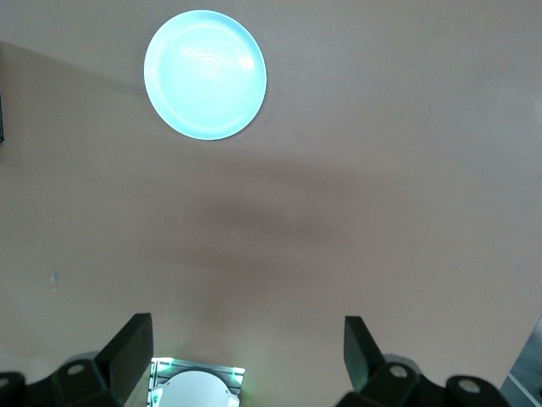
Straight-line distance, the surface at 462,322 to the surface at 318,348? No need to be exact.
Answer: 304mm
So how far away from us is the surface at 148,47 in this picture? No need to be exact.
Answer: 493mm
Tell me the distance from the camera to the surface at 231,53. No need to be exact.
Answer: 503mm
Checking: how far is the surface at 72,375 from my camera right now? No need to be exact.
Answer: 103mm
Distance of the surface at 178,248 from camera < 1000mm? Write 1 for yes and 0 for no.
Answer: 1
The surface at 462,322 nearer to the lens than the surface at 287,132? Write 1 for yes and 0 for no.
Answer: 0
